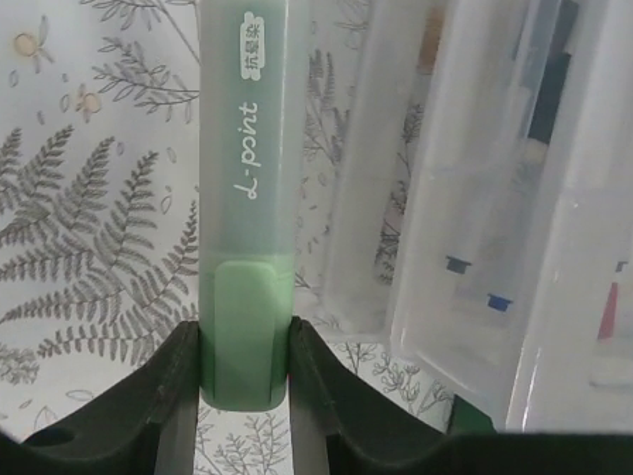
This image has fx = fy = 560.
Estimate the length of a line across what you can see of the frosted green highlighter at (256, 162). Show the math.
Actual span ≈ 2.2 cm
Endpoints: (199, 161), (300, 163)
Span in pixels = √((300 − 199)² + (163 − 161)²) = 101 px
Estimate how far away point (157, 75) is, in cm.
24.3
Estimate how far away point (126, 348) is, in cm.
26.4
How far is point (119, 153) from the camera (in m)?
0.245
